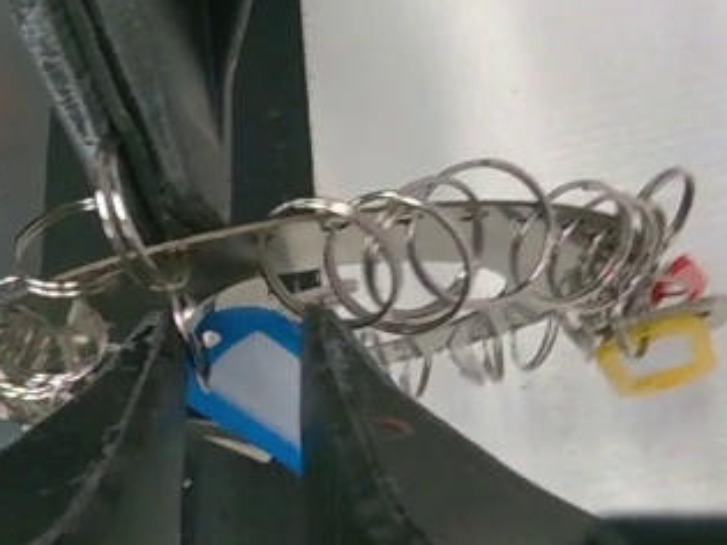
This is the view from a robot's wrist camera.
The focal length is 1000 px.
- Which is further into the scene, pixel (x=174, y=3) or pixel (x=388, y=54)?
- pixel (x=388, y=54)
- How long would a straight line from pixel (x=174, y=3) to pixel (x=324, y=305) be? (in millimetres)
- approx. 52 mm
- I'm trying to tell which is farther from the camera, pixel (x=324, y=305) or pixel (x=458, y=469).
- pixel (x=324, y=305)
